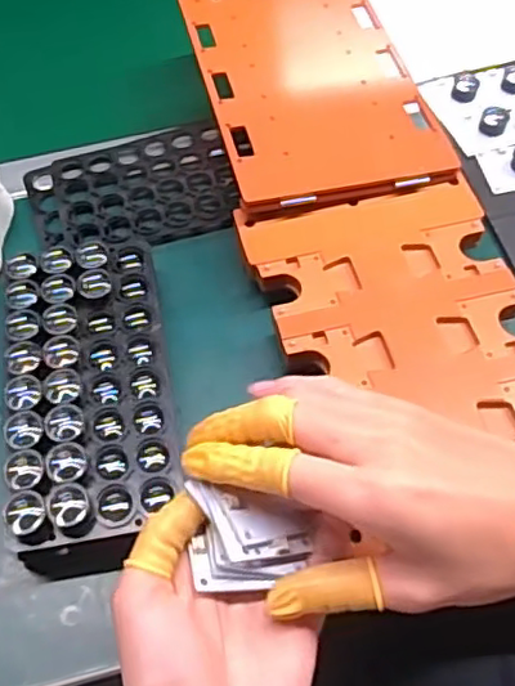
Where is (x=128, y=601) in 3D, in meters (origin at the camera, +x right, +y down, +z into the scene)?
(-0.053, 0.103, 0.305)

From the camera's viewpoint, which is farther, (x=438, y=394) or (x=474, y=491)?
(x=438, y=394)

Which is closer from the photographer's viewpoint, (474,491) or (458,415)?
(474,491)

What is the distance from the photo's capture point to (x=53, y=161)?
1.855 feet

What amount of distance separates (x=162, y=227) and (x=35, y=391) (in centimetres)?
17.4

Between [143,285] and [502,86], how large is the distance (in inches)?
14.08

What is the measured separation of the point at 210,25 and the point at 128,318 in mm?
270

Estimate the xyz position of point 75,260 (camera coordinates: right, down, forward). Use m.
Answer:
(-0.121, -0.055, 0.474)

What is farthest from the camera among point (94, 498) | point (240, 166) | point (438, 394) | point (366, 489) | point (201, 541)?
point (240, 166)

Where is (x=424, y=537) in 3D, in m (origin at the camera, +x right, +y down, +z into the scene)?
(0.063, 0.073, 0.297)

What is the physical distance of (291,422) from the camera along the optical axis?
1.027ft

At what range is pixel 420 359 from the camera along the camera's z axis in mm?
463

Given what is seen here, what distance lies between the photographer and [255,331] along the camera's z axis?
52.6 cm

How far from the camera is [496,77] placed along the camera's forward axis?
0.615 m

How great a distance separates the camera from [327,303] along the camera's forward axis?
1.576ft

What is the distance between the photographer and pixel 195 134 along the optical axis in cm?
58.4

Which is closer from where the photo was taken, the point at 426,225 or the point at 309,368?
the point at 309,368

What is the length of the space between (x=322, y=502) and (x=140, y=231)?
0.303 metres

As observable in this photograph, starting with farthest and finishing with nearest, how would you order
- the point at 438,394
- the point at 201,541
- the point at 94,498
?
the point at 438,394
the point at 94,498
the point at 201,541

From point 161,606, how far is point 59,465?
0.425 ft

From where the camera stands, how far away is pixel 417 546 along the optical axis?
0.981 ft

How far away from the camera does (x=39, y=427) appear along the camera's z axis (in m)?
0.417

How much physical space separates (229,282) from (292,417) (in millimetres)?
242
